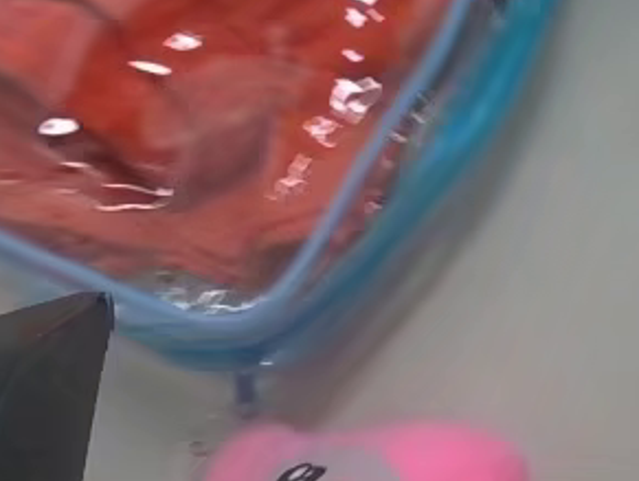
The picture puts pixel (69, 9) at a depth of 278 mm.
The 3D distance between pixel (225, 25) and pixel (354, 269) comes to 90 mm.
Pixel (172, 251) is at a depth of 242 mm.
Pixel (225, 25) appears at a camera distance of 269 mm.
